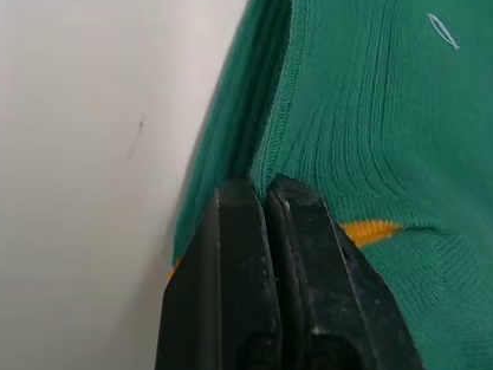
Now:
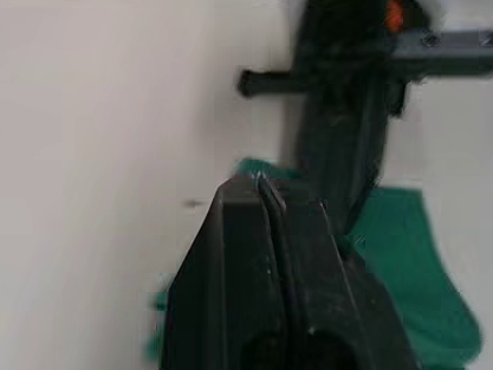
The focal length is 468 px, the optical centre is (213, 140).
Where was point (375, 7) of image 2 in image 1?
out of view
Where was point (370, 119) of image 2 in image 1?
moved
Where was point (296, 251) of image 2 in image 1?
on the gripper
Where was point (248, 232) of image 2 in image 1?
on the gripper
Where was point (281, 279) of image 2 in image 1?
on the gripper
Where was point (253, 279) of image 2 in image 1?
on the gripper
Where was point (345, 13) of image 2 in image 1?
out of view
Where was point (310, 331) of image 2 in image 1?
on the gripper
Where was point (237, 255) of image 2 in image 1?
on the gripper
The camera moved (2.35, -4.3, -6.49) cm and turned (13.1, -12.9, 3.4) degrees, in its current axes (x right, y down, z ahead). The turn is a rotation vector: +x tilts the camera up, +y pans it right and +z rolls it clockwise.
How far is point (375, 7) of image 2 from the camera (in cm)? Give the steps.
Match in image 1: out of view, so can't triangulate
Estimated depth ~ 15.9 cm
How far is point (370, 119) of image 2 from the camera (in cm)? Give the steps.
Match in image 1: it moved, so can't triangulate
Estimated depth ~ 15.7 cm
